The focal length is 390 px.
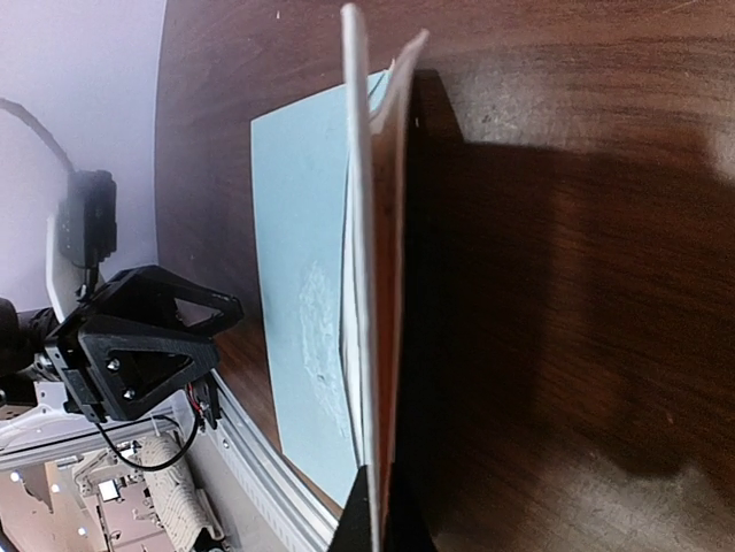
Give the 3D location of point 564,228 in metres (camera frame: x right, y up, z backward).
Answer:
(0.049, 0.012, -0.091)

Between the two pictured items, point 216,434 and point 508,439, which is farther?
point 216,434

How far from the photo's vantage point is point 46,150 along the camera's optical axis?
38.0 centimetres

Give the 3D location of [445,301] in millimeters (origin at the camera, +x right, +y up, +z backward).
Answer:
(23, -9, -125)

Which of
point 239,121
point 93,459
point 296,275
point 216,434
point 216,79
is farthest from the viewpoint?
point 93,459

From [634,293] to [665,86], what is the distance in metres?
0.049

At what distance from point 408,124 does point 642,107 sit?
0.075m

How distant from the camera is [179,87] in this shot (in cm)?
33.5

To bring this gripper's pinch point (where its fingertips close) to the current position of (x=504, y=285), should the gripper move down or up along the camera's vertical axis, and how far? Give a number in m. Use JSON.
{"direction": "up", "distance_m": 0.051}

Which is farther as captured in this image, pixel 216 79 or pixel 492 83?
pixel 216 79

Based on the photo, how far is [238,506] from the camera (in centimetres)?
41.0

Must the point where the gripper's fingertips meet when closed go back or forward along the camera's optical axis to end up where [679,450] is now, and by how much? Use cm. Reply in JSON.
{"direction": "back", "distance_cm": 2.2}

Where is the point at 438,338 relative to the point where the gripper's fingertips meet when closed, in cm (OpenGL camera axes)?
(2.0, 3.3, -3.7)

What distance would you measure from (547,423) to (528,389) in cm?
1.2

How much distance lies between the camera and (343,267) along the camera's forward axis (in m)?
0.160

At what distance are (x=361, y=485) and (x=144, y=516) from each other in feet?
12.797

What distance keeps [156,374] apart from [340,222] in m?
0.152

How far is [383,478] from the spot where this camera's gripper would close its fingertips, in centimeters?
1.8

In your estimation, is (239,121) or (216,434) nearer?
(239,121)

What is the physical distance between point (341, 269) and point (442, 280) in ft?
0.168

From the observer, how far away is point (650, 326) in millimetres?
76

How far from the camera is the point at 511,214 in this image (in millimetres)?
102

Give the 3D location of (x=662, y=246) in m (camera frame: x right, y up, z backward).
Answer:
(0.066, 0.006, -0.072)

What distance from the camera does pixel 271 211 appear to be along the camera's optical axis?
0.670 ft

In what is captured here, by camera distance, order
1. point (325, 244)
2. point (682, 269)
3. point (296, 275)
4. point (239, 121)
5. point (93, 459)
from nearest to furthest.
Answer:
point (682, 269) < point (325, 244) < point (296, 275) < point (239, 121) < point (93, 459)

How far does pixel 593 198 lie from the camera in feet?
0.274

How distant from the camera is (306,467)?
225mm
